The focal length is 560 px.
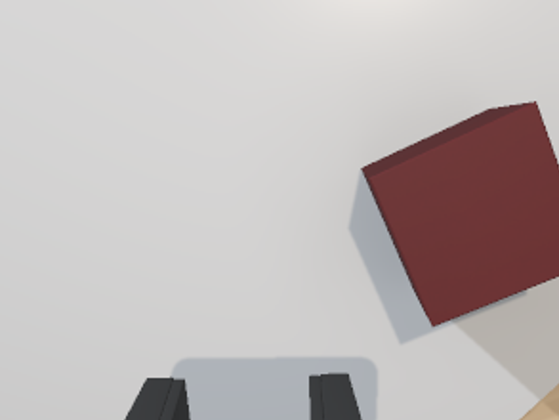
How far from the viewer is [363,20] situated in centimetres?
14.6

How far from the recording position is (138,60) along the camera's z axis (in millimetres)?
153

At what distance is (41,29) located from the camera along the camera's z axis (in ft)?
0.51

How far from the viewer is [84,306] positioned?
16.3cm

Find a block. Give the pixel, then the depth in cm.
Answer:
(479, 210), 11.4 cm

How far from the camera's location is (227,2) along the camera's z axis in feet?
0.49
